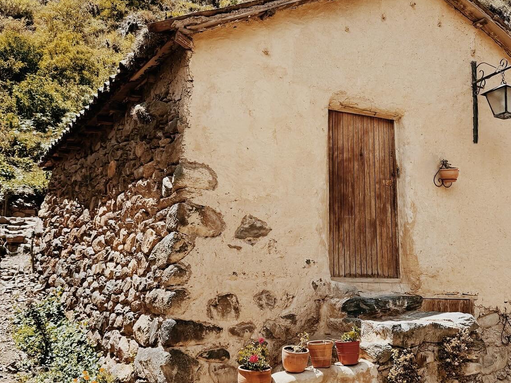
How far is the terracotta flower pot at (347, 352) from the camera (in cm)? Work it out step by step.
Edges: (347, 341), (347, 365)
Actual size: about 19.7 cm
Size in the image = 365 - 341 = 24 px
Focal length: about 510 px
Depth = focal length * actual size / size in the image = 510 * 19.7 / 24 = 418.6 cm
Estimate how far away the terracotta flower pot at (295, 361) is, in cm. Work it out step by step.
Edges: (294, 346), (294, 373)
Actual size: about 20.5 cm
Size in the image = 373 - 346 = 27 px
Depth = focal length * actual size / size in the image = 510 * 20.5 / 27 = 387.2 cm
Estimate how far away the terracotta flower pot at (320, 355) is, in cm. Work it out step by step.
Edges: (320, 340), (320, 367)
Actual size: about 22.1 cm
Size in the image = 367 - 340 = 27 px
Depth = focal length * actual size / size in the image = 510 * 22.1 / 27 = 417.4 cm
